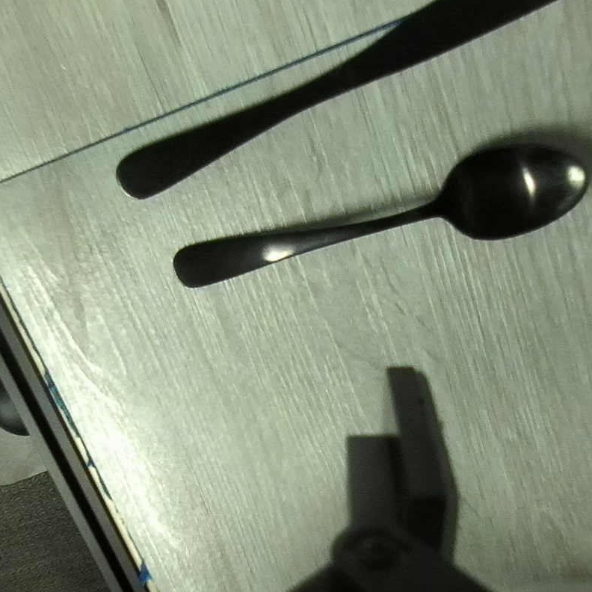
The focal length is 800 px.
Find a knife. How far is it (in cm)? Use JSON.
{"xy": [149, 173], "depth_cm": 37.8}
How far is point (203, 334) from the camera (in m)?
0.406
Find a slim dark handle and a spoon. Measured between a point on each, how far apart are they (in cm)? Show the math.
Slim dark handle: at (214, 260), depth ≈ 39.1 cm
Spoon: at (513, 187), depth ≈ 36.3 cm
Offset across the image ≈ 14.2 cm
Depth offset = 39.1 − 36.3 = 2.8 cm
Distance = √(offset across the image² + depth offset²) = √(14.2² + 2.8²) = 14.5 cm
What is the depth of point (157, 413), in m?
0.421
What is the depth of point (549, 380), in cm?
41.1
